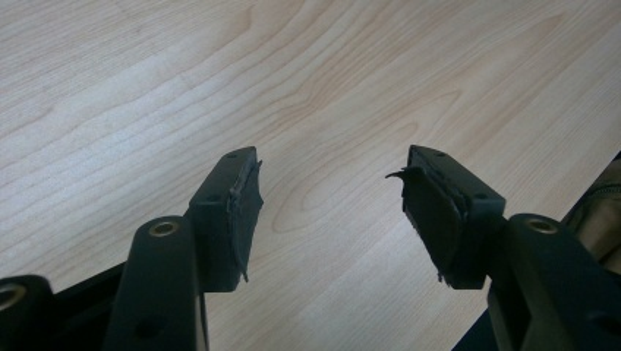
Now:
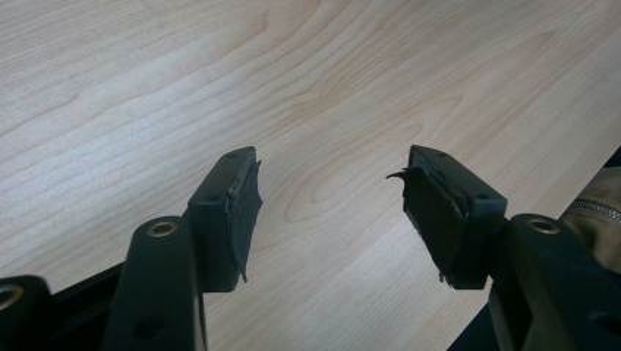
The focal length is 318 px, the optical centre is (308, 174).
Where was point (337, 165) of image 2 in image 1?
[328, 171]
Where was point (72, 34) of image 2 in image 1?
[43, 43]
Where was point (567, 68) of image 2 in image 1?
[576, 54]
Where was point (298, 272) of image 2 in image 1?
[288, 284]
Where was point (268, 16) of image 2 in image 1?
[252, 14]
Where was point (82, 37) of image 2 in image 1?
[54, 45]
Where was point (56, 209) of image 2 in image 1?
[34, 229]
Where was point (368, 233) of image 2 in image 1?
[361, 240]
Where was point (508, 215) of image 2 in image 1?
[507, 215]
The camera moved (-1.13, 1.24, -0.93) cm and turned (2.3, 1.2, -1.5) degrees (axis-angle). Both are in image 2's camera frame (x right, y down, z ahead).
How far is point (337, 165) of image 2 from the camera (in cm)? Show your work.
Same point in image 1: (328, 171)
Lens distortion: small
Without the rotation = (328, 171) rotated by (-2.3, -1.2, 1.5) degrees = (321, 184)
Parallax in y = 184 - 165 = 19 px
Pixels from centre = 184 - 174 = 10 px
Depth = (focal length * move down - pixels from centre * move ahead) / parallax = (318 * 1.24 - 10 * (-0.93)) / 19 = (394.32 - (-9.3)) / 19 = 403.62 / 19 = 21.2 cm
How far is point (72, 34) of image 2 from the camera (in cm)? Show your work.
Same point in image 1: (43, 43)
Lens distortion: small
Without the rotation = (43, 43) rotated by (-2.3, -1.2, 1.5) degrees = (39, 49)
Parallax in x = 39 - 72 = -33 px
Pixels from centre = 39 - 308 = -269 px
Depth = (focal length * move right - pixels from centre * move ahead) / parallax = (318 * (-1.13) - (-269) * (-0.93)) / (-33) = (-359.34 - 250.17) / (-33) = -609.51 / (-33) = 18.5 cm
